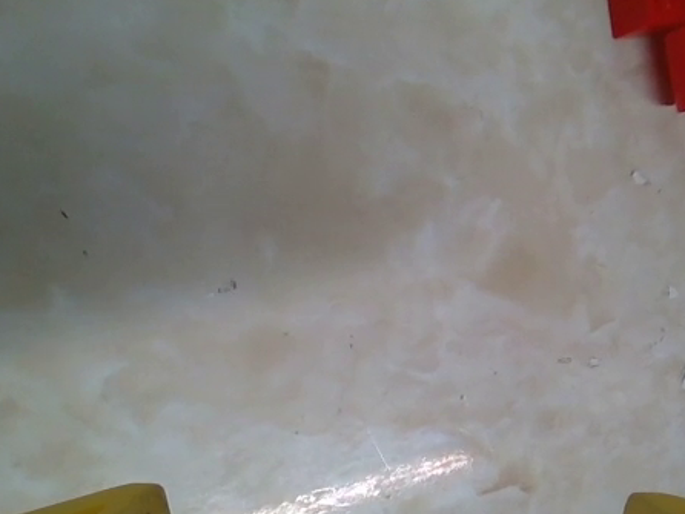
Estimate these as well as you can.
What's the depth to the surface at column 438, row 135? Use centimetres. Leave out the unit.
21.1

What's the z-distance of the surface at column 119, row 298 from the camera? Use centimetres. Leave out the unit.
17.1

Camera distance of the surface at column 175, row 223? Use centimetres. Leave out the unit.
17.7

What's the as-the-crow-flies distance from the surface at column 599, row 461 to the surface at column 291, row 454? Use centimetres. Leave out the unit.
13.7

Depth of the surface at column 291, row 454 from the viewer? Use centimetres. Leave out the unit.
18.9

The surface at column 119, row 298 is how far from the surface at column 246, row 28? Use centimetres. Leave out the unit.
8.7

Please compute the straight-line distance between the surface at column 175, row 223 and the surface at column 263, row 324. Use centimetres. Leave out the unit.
3.9

